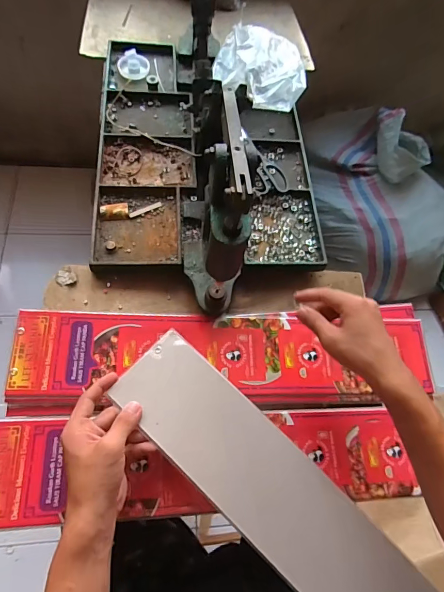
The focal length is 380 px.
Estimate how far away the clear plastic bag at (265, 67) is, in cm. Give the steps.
Edges: (224, 42), (301, 94)
Actual span ≈ 18.4 cm
Span in the image = √((301 - 224)² + (94 - 42)²) = 93 px
Distance from the camera = focal length × actual span / span in the image = 380 × 18.4 / 93 = 75.2 cm
